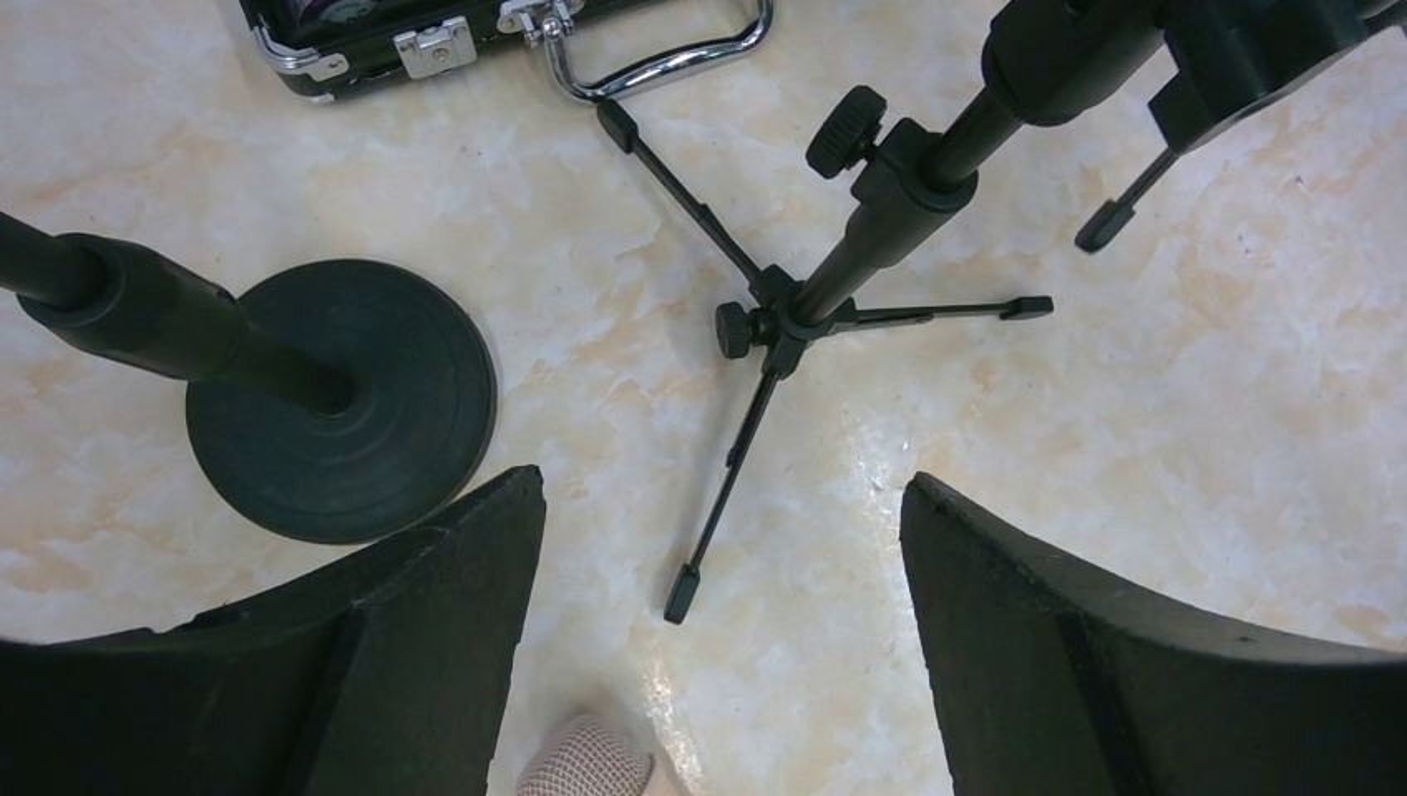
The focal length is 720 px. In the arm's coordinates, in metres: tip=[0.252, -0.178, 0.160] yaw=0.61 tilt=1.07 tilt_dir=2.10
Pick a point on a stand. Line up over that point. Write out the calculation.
Stand: pixel (324, 365)
Going straight down, the gripper lands at: (663, 516)
Offset right in the picture ≈ -0.119 m
Offset up in the picture ≈ 0.046 m
Picture right, in the arm's axes = (cos(yaw), sin(yaw)) = (cos(0.61), sin(0.61)) = (0.820, 0.573)
Picture up, in the arm's axes = (-sin(yaw), cos(yaw)) = (-0.573, 0.820)
Move = offset right * picture right + offset up * picture up = -0.119 * (0.820, 0.573) + 0.046 * (-0.573, 0.820) = (-0.124, -0.030) m
Target = tip + move = (0.252, -0.178) + (-0.124, -0.030) = (0.128, -0.208) m
Distance to move = sqrt((-0.124)^2 + (-0.030)^2) = 0.128 m
Lined up already (within 0.02 m)? 0.128 >= 0.02, so no
